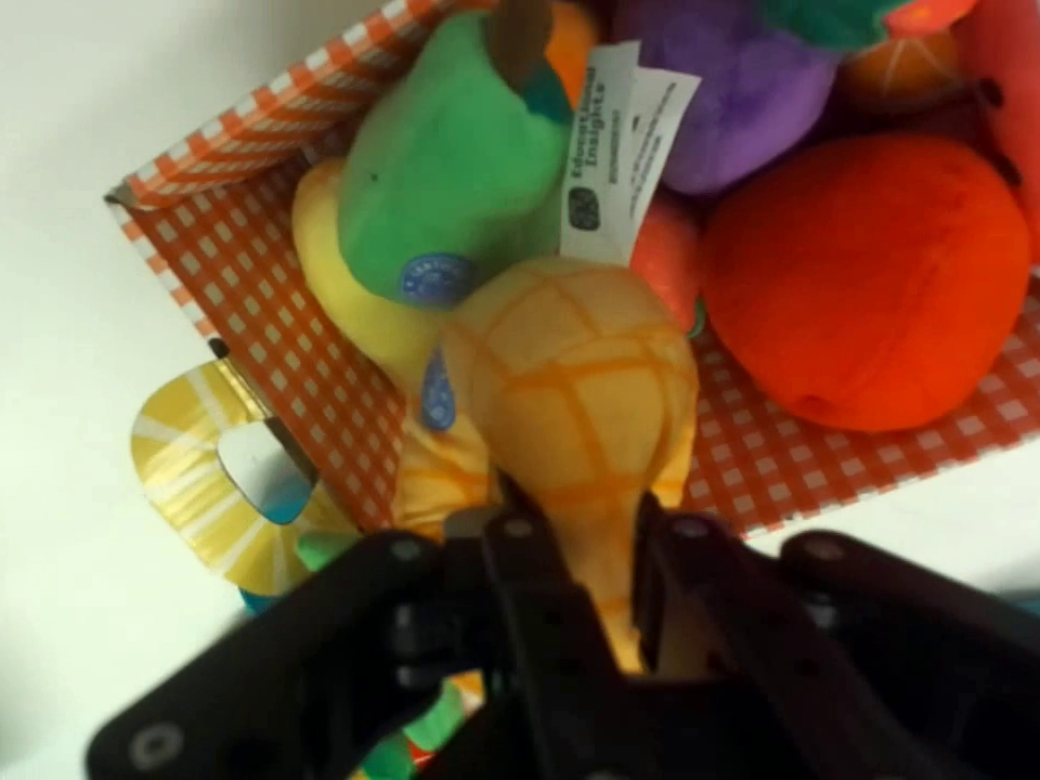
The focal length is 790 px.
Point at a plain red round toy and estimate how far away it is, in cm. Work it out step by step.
Location: (868, 245)
Edge pixels: (862, 138), (873, 430)
Apparent size = sqrt((873 - 862)^2 + (430 - 138)^2) = 292 px
Physical size: about 7.5 cm
Depth = focal length * physical size / apparent size = 790 * 7.5 / 292 = 20.3 cm
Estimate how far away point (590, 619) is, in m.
0.10
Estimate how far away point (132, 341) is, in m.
0.34
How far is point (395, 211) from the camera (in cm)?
19.5
